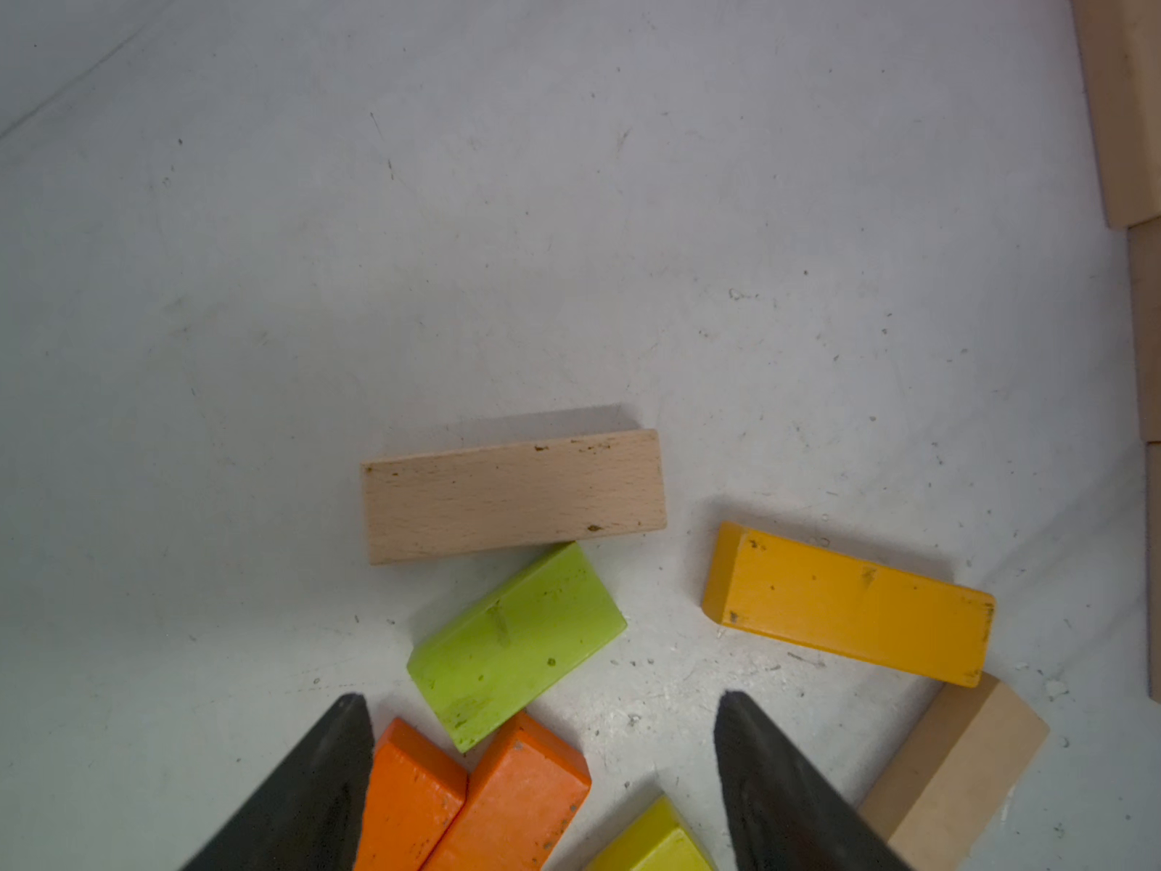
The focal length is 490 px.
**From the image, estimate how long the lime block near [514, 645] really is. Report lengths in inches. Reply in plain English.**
The object referred to as the lime block near [514, 645] is roughly 2.4in long.

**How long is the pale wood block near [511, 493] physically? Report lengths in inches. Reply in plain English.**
A ruler laid along the pale wood block near [511, 493] would read about 3.4in.

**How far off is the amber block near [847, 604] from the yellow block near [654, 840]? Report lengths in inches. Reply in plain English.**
Measured in 3D, the distance from the yellow block near [654, 840] to the amber block near [847, 604] is 3.6in.

